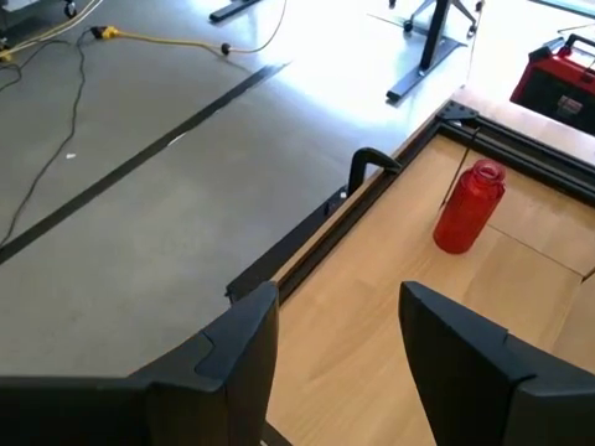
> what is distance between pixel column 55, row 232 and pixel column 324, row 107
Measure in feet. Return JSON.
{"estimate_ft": 4.6}
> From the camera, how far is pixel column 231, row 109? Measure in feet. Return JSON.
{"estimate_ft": 7.0}
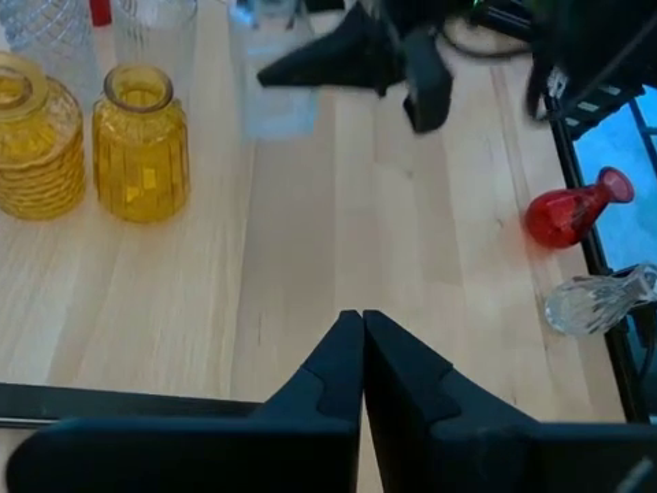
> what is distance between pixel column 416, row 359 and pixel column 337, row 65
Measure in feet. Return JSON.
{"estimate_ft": 0.7}
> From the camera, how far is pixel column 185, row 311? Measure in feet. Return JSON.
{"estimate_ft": 1.0}
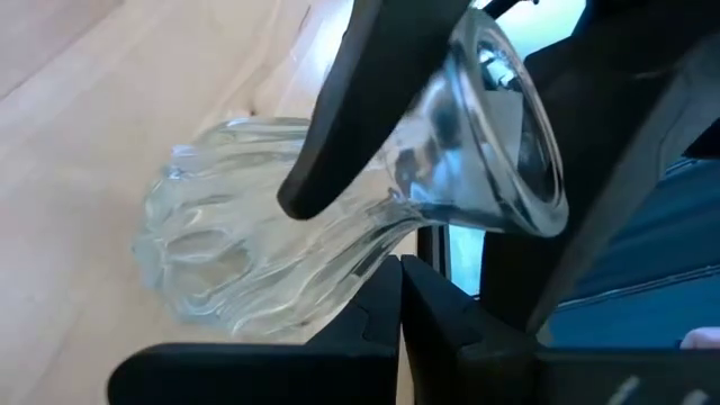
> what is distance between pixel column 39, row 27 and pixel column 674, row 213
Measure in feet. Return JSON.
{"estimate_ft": 8.6}
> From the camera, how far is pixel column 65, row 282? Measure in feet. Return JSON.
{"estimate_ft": 0.3}
